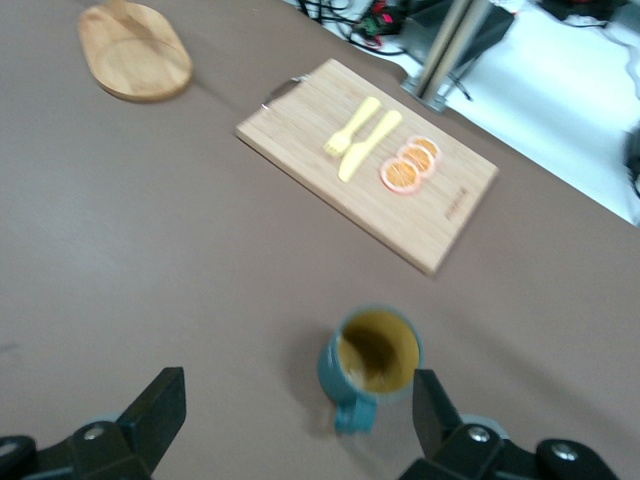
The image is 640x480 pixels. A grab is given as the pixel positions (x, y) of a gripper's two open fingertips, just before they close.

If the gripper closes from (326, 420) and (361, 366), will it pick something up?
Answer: Yes

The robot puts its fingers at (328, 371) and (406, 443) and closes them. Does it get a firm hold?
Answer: No

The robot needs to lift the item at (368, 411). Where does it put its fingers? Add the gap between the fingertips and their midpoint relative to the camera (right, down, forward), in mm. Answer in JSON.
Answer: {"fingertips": [[324, 334], [399, 399]], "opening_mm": 90, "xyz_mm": [35, 113, 357]}

